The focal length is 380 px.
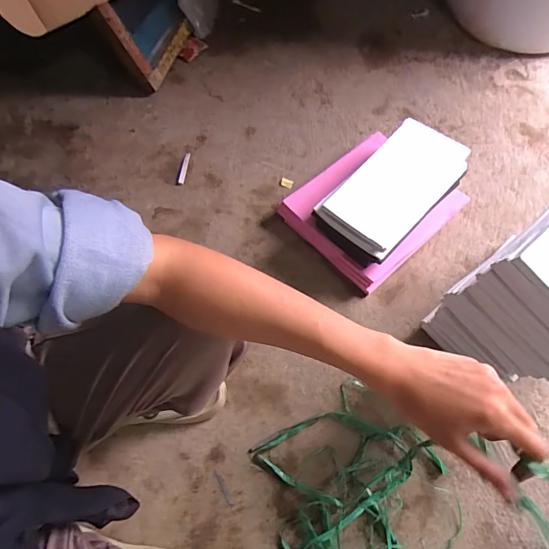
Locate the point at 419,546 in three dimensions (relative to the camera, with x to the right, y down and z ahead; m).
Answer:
(0.220, 0.410, 0.579)

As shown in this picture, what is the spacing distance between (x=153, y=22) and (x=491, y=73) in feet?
2.946

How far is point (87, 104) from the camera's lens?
969 mm

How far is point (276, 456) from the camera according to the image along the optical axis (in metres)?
0.627

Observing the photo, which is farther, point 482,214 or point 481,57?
point 481,57

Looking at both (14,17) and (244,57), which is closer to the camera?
(14,17)

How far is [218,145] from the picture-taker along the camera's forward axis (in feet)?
2.998

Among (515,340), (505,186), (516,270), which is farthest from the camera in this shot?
(505,186)

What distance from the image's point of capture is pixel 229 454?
62.7cm

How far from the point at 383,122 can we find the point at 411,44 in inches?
15.19

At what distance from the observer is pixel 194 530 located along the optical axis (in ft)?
1.910

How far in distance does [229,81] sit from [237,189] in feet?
1.144

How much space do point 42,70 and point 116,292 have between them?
37.38 inches

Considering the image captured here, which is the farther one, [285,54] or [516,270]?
[285,54]

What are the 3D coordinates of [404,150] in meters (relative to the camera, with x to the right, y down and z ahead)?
(0.257, -0.245, 0.758)

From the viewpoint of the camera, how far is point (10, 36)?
86.3 cm

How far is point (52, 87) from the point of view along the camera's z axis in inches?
37.78

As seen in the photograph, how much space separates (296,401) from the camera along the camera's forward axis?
0.665 meters

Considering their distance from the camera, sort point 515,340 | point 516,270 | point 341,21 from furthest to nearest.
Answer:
point 341,21 > point 515,340 > point 516,270

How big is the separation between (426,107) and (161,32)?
706mm

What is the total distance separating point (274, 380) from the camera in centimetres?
68.1

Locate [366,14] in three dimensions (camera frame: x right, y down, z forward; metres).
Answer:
(0.295, -0.832, 1.228)

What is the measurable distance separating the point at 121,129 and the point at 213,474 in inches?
30.94
